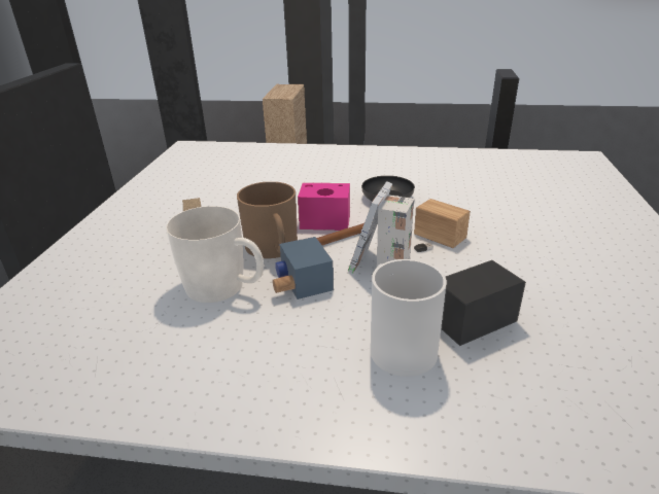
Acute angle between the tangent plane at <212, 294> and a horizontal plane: 82°
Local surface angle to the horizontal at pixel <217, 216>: 89°
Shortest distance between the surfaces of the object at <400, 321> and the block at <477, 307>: 2.5 cm
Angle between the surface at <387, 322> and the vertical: 0°
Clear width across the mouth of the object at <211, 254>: 9.7 cm
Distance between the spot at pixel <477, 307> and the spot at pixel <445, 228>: 23.7 cm
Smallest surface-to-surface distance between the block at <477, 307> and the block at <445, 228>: 13.6 cm
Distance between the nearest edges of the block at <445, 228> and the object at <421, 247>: 1.6 cm
